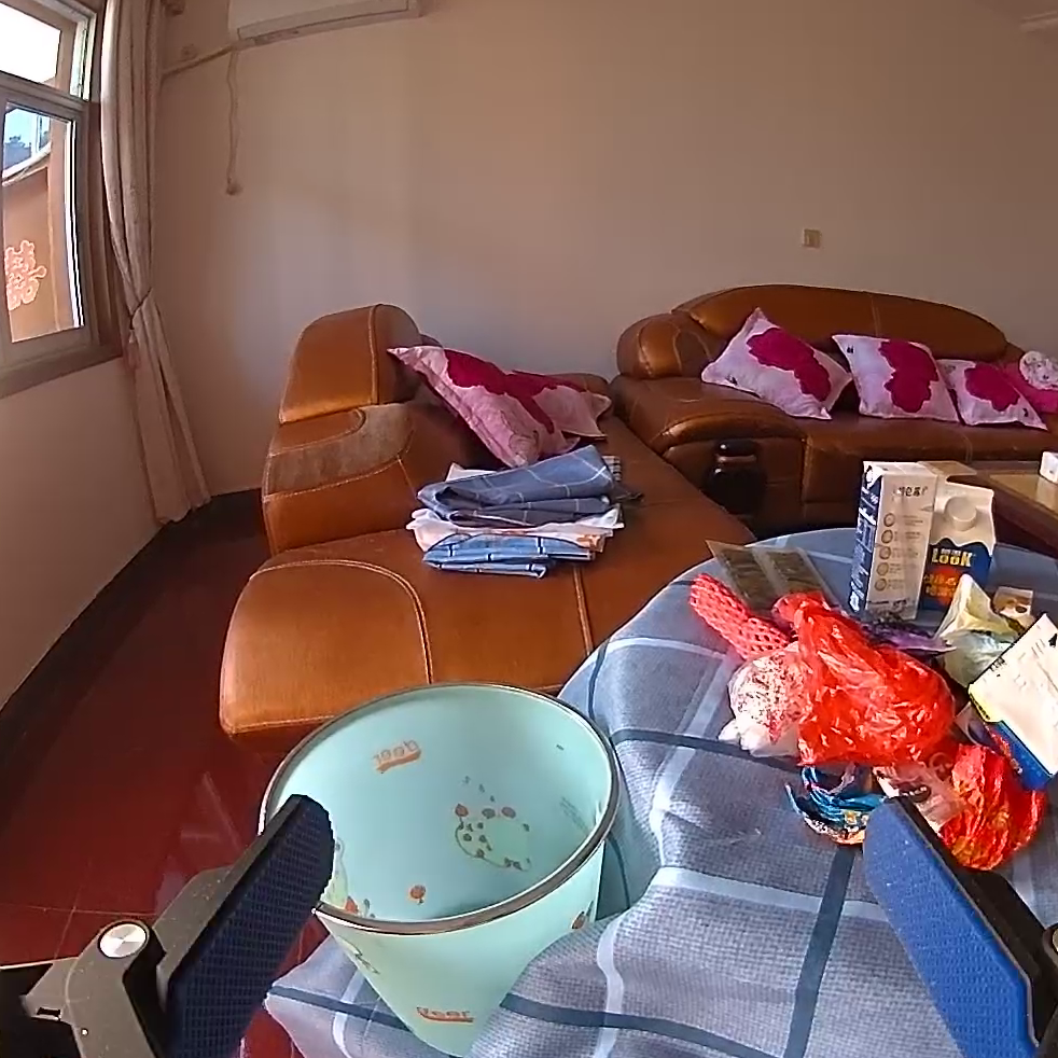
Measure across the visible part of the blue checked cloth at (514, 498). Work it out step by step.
Physical size ≈ 34.2 cm
Opposite edges: (442, 517), (613, 474)
Size in pixels = √((613 - 442)² + (517 - 474)²) = 176 px
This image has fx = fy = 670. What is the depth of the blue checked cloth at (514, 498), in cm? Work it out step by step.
Depth = focal length · physical size / size in pixels = 670 · 34.2 / 176 = 130.2 cm
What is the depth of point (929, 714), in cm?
31.4
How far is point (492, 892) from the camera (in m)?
0.549
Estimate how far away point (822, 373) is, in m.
2.306
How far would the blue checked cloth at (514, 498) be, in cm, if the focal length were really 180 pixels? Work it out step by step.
Depth = focal length · physical size / size in pixels = 180 · 34.2 / 176 = 35.0 cm
